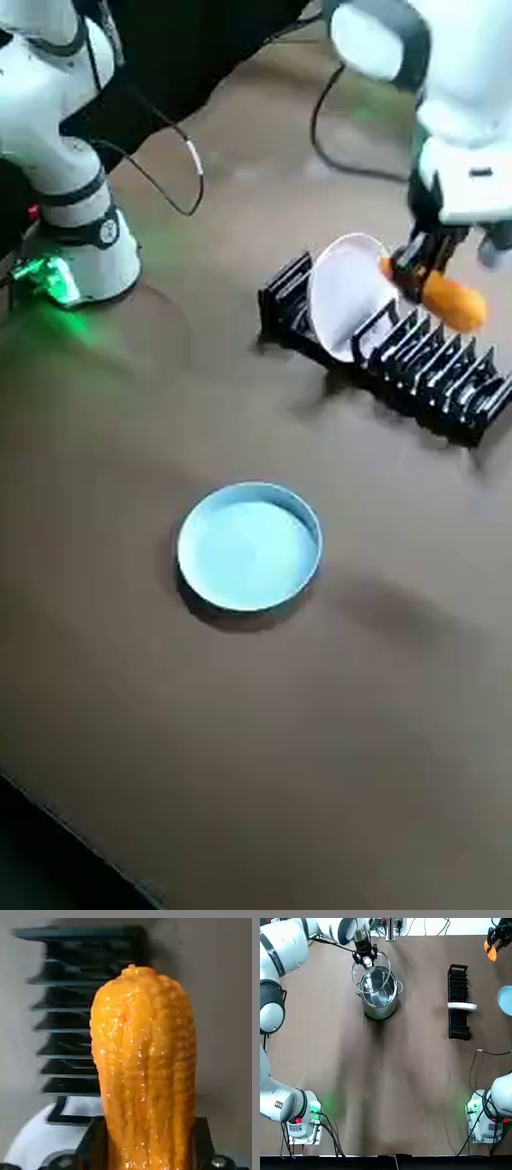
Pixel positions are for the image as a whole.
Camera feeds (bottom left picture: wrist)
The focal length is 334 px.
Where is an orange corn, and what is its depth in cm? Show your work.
Location: (145, 1057)
Endpoints: (100, 1092), (194, 1092)
Size in pixels = 194 - 100 = 94 px
Actual size ≈ 3.8 cm
Depth = focal length × actual size / size in pixels = 334 × 3.8 / 94 = 13.5 cm
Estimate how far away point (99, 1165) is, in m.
0.128
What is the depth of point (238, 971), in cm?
39.9
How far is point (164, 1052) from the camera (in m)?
0.129
